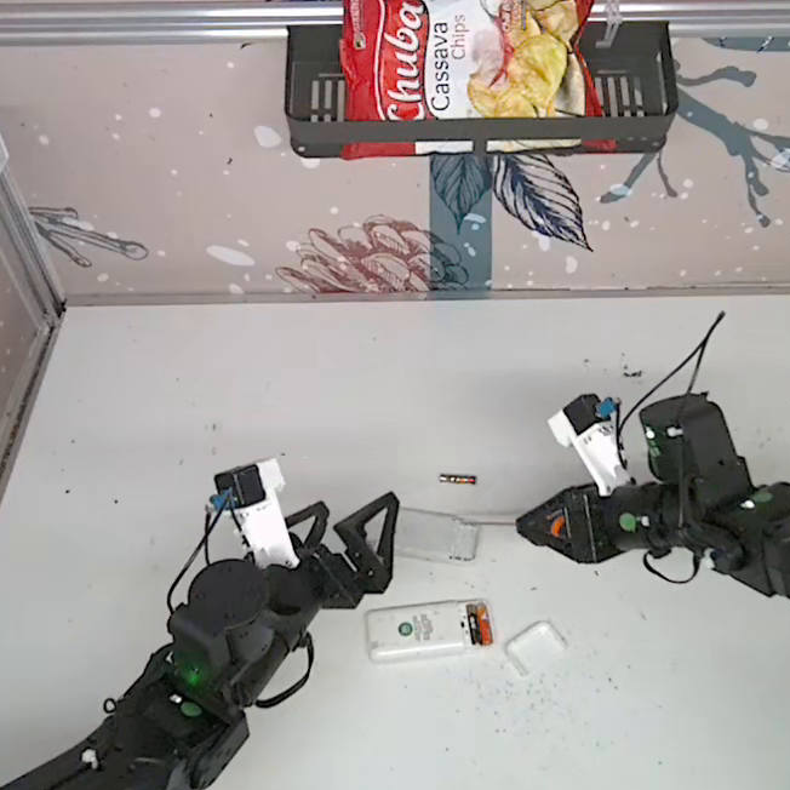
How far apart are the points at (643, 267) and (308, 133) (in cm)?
54.8
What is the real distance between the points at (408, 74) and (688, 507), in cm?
50.3
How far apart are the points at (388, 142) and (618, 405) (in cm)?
35.8
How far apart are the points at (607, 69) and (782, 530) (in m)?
0.56
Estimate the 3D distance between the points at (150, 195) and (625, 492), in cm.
72.3
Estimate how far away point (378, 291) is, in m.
1.27
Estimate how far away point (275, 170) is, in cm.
113.2
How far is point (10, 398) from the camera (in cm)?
119.6
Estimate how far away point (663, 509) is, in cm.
74.5
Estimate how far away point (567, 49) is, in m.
0.87
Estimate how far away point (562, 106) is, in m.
0.89
